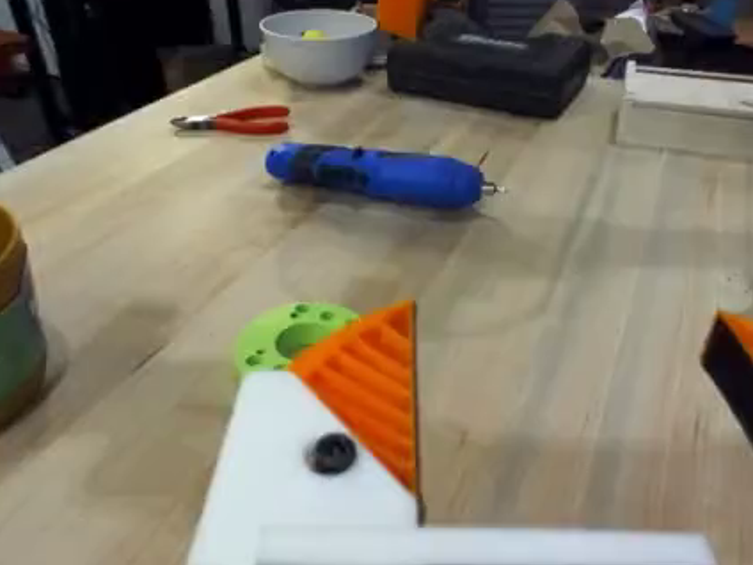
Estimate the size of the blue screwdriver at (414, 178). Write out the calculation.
True size ≈ 22.6 cm
Opposite edges: (266, 159), (502, 190)
Size in pixels = √((502 − 266)² + (190 − 159)²) = 238 px
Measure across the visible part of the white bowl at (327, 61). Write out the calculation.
True size ≈ 13.6 cm
Opposite edges: (263, 47), (372, 47)
Size in pixels = 372 − 263 = 109 px
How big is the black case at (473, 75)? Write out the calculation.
True size ≈ 25.4 cm
Opposite edges: (388, 75), (586, 75)
Size in pixels = 586 − 388 = 198 px
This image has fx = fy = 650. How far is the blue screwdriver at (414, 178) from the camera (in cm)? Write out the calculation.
Depth = focal length × true size / size in pixels = 650 × 22.6 / 238 = 61.7 cm
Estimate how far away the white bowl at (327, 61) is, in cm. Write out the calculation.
Depth = focal length × true size / size in pixels = 650 × 13.6 / 109 = 81.1 cm
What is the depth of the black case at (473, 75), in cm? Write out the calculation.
Depth = focal length × true size / size in pixels = 650 × 25.4 / 198 = 83.4 cm
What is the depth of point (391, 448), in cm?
14.4
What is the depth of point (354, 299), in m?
0.480
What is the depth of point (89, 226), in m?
0.556
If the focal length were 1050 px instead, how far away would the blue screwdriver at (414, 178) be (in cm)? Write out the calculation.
Depth = focal length × true size / size in pixels = 1050 × 22.6 / 238 = 99.7 cm
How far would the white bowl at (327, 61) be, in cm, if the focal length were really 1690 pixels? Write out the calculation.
Depth = focal length × true size / size in pixels = 1690 × 13.6 / 109 = 210.9 cm
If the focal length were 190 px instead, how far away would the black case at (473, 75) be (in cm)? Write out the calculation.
Depth = focal length × true size / size in pixels = 190 × 25.4 / 198 = 24.4 cm
